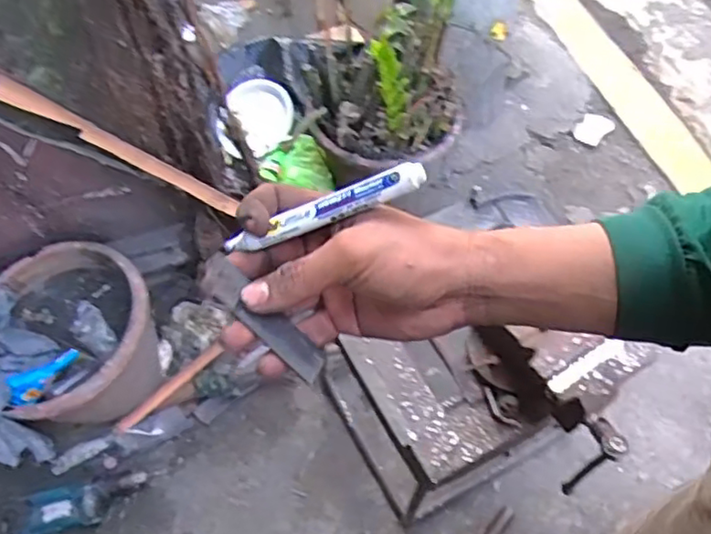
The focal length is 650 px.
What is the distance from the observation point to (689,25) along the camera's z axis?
7.223ft

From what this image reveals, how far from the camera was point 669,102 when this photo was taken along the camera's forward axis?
2.045 m

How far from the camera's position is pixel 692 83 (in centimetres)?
211.0

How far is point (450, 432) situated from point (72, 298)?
2.807ft

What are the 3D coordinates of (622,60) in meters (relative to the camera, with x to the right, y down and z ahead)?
(0.883, -0.681, 2.137)

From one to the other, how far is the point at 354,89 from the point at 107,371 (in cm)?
84.9

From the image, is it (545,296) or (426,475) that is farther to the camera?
(426,475)

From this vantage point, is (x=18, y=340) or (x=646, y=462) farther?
(x=646, y=462)

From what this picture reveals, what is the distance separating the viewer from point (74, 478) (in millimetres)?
1379

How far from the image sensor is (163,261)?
152.4 centimetres

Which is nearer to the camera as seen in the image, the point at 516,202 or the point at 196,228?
the point at 516,202

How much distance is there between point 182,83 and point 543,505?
1.134 m

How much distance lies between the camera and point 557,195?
182.9 centimetres

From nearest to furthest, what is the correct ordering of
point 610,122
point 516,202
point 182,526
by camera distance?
point 516,202, point 182,526, point 610,122

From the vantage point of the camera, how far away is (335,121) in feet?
4.828

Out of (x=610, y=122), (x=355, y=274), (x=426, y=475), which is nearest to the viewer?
(x=355, y=274)

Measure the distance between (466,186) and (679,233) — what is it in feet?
4.935

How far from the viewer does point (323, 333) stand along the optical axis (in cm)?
39.2

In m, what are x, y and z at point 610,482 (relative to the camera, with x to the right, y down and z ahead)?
(0.551, 0.464, 1.396)

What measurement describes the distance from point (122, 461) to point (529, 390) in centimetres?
89.2

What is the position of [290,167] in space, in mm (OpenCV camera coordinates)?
(-165, -250, 1631)

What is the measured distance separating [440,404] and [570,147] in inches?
46.95

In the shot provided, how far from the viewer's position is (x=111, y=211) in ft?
4.620
